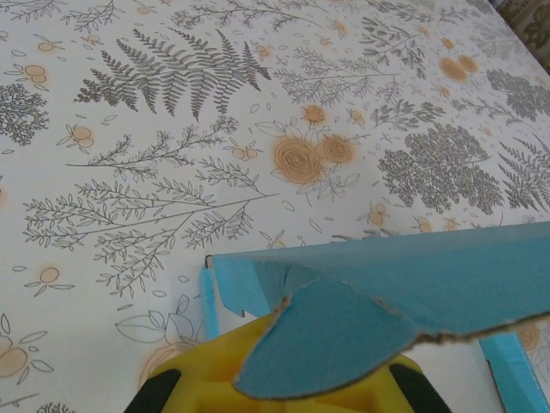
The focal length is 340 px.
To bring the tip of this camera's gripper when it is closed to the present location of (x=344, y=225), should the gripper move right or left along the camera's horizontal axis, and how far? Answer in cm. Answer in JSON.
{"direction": "right", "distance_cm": 4.8}

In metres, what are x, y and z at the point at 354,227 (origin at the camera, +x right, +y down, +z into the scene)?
(0.059, 0.016, 0.257)

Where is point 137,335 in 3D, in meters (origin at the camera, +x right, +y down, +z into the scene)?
(-0.075, 0.069, 0.178)

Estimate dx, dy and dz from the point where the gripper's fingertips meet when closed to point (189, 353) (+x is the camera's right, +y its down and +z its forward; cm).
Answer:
(-2.1, -0.3, -2.3)

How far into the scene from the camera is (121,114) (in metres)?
0.235

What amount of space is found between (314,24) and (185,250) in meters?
0.292

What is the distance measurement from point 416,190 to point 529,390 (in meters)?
0.163

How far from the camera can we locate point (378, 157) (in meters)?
0.300

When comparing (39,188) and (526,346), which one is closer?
(39,188)

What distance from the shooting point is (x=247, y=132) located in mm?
265

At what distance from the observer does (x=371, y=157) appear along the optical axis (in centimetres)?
29.7

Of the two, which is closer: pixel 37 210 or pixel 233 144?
pixel 37 210

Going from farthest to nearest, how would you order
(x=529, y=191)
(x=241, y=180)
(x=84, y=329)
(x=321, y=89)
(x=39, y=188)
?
1. (x=529, y=191)
2. (x=321, y=89)
3. (x=241, y=180)
4. (x=39, y=188)
5. (x=84, y=329)

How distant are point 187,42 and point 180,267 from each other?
0.199 metres

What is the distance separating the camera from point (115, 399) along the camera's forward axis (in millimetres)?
163

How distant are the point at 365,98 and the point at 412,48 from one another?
0.137m

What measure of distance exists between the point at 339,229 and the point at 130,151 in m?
0.158

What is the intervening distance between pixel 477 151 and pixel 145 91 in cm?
33.0

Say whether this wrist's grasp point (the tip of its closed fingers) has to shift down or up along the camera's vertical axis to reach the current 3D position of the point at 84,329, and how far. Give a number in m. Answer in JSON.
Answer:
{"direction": "down", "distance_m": 0.029}

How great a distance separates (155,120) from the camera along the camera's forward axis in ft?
0.794

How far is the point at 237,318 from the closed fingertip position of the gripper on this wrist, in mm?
112

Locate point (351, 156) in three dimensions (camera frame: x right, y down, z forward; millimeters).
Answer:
(63, -44, 290)

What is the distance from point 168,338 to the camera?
182 millimetres

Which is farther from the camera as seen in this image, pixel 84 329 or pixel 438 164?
pixel 438 164

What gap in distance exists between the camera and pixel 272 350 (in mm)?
70

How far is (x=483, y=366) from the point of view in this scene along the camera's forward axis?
238mm

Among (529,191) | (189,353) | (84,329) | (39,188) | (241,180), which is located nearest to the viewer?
(189,353)
